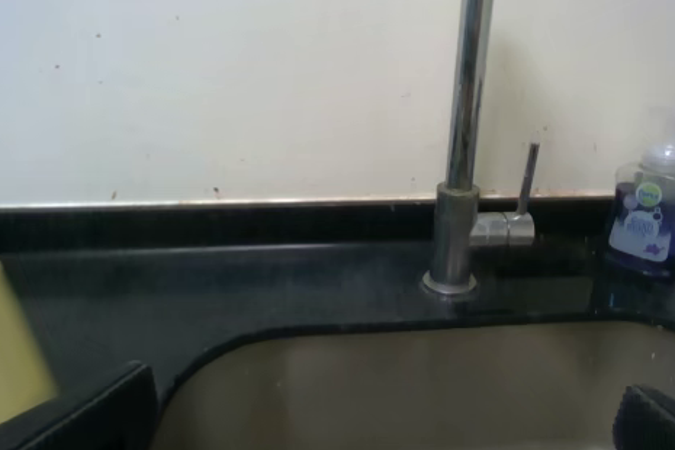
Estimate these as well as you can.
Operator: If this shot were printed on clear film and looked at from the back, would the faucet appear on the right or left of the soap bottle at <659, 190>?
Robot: right
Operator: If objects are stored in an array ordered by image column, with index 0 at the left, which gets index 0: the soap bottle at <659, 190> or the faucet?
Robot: the faucet
